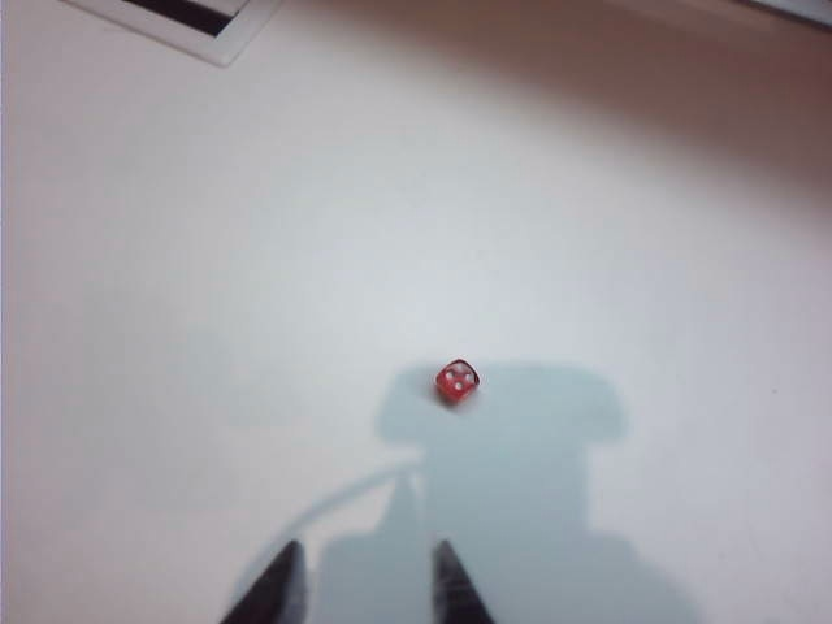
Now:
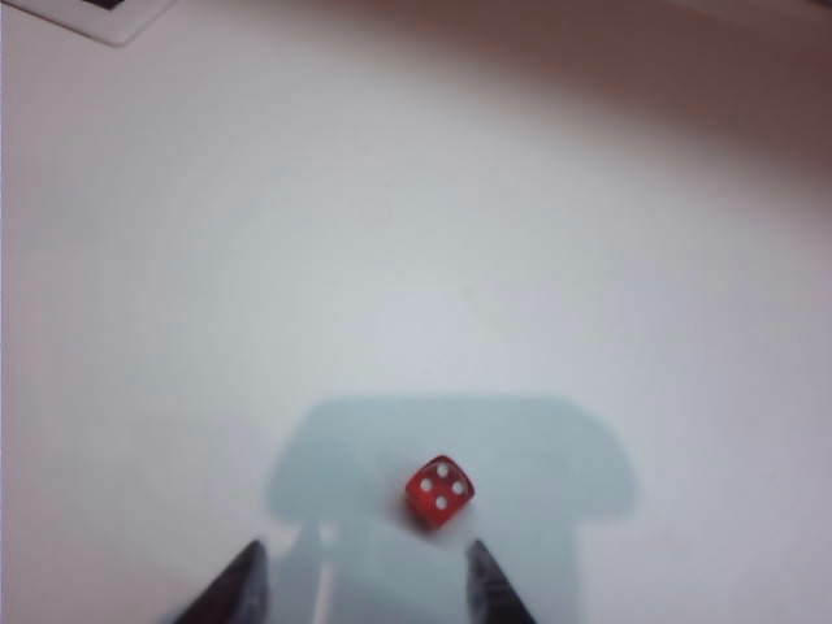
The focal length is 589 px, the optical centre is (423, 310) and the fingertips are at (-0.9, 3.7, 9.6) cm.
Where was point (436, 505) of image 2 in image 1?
[455, 388]
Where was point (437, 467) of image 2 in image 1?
[456, 366]
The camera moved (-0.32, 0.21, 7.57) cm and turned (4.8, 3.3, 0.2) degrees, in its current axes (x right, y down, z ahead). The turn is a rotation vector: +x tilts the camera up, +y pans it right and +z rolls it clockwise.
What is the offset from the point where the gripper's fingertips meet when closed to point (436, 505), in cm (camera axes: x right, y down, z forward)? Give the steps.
In image 1: (455, 388)
Lens distortion: small
With the camera's turn undone = (455, 388) rotated by (-4.8, -3.3, -0.2) degrees = (422, 439)
Parallax in y = 439 - 505 = -66 px
Pixels from centre = 439 - 310 = 129 px
Depth = (focal length · move down - pixels from centre · move ahead) / parallax = (589 · 0.21 - 129 · 7.57) / (-66) = (123.69 - 976.53) / (-66) = -852.84 / (-66) = 12.9 cm
Right of the camera = (x - centre x) · depth / focal length = (436 - 423) · 12.9 / 589 = 0.3 cm
Down from the camera = (y - centre y) · depth / focal length = (505 - 310) · 12.9 / 589 = 4.3 cm
Offset = (right, down, depth) - fingertips = (0.3, 4.3, 12.9) - (-0.9, 3.7, 9.6) = (1.2, 0.6, 3.3) cm
Between the fingers? no
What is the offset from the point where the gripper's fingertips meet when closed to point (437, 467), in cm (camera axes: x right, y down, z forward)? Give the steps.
In image 1: (456, 366)
Lens distortion: small
With the camera's turn undone = (456, 366) rotated by (-4.8, -3.3, -0.2) degrees = (422, 416)
Parallax in y = 416 - 467 = -51 px
Pixels from centre = 416 - 310 = 106 px
Depth = (focal length · move down - pixels from centre · move ahead) / parallax = (589 · 0.21 - 106 · 7.57) / (-51) = (123.69 - 802.42) / (-51) = -678.73 / (-51) = 13.3 cm
Right of the camera = (x - centre x) · depth / focal length = (437 - 423) · 13.3 / 589 = 0.3 cm
Down from the camera = (y - centre y) · depth / focal length = (467 - 310) · 13.3 / 589 = 3.5 cm
Offset = (right, down, depth) - fingertips = (0.3, 3.5, 13.3) - (-0.9, 3.7, 9.6) = (1.2, -0.2, 3.7) cm
Between the fingers? no
